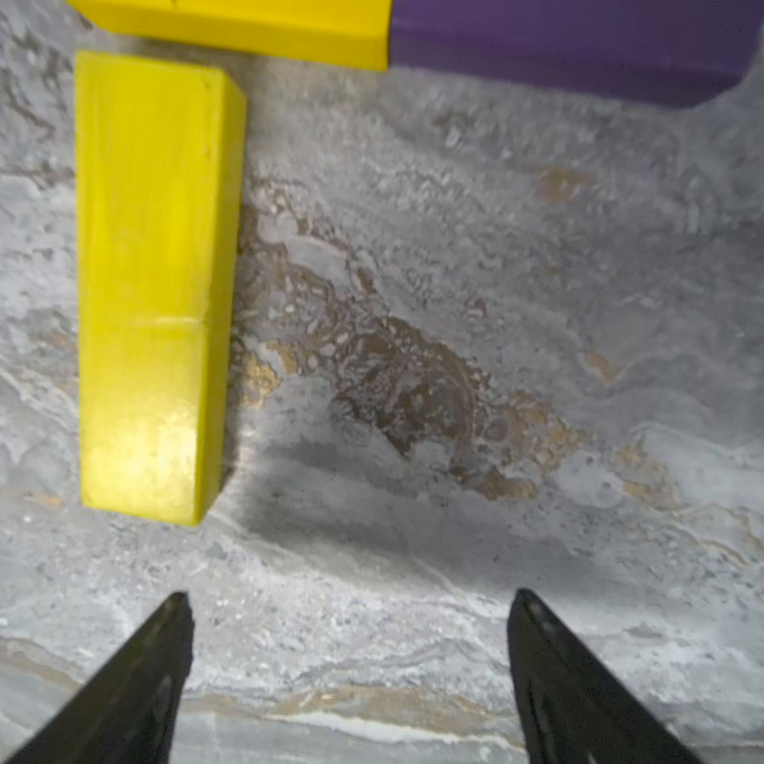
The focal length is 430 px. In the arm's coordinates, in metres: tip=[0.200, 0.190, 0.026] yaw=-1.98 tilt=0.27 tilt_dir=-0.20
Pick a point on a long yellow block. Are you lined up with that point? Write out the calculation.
Long yellow block: pixel (152, 284)
Spot straight below the gripper: (361, 556)
Offset right in the picture ≈ -0.043 m
Offset up in the picture ≈ 0.067 m
Picture right, in the arm's axes = (cos(yaw), sin(yaw)) = (cos(-1.98), sin(-1.98)) = (-0.398, -0.917)
Picture up, in the arm's axes = (-sin(yaw), cos(yaw)) = (0.917, -0.398)
Move = offset right × picture right + offset up × picture up = -0.043 × (-0.398, -0.917) + 0.067 × (0.917, -0.398) = (0.079, 0.013) m
New position = tip + move = (0.200, 0.190) + (0.079, 0.013) = (0.279, 0.203) m
Length of the move = √(0.079² + 0.013²) = 0.080 m
Lined up (within 0.02 m)? 0.080 ≥ 0.02, so no
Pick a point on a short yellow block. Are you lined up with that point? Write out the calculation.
Short yellow block: pixel (238, 26)
Spot straight below the gripper: (361, 556)
Offset right in the picture ≈ -0.024 m
Offset up in the picture ≈ 0.112 m
Picture right, in the arm's axes = (cos(yaw), sin(yaw)) = (cos(-1.98), sin(-1.98)) = (-0.398, -0.917)
Picture up, in the arm's axes = (-sin(yaw), cos(yaw)) = (0.917, -0.398)
Move = offset right × picture right + offset up × picture up = -0.024 × (-0.398, -0.917) + 0.112 × (0.917, -0.398) = (0.112, -0.023) m
New position = tip + move = (0.200, 0.190) + (0.112, -0.023) = (0.312, 0.167) m
Length of the move = √(0.112² + (-0.023)²) = 0.114 m
Lined up (within 0.02 m)? 0.114 ≥ 0.02, so no
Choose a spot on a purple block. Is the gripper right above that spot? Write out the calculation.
Purple block: pixel (569, 46)
Spot straight below the gripper: (361, 556)
Offset right in the picture ≈ 0.035 m
Offset up in the picture ≈ 0.106 m
Picture right, in the arm's axes = (cos(yaw), sin(yaw)) = (cos(-1.98), sin(-1.98)) = (-0.398, -0.917)
Picture up, in the arm's axes = (-sin(yaw), cos(yaw)) = (0.917, -0.398)
Move = offset right × picture right + offset up × picture up = 0.035 × (-0.398, -0.917) + 0.106 × (0.917, -0.398) = (0.083, -0.074) m
New position = tip + move = (0.200, 0.190) + (0.083, -0.074) = (0.283, 0.116) m
Length of the move = √(0.083² + (-0.074)²) = 0.111 m
Lined up (within 0.02 m)? 0.111 ≥ 0.02, so no
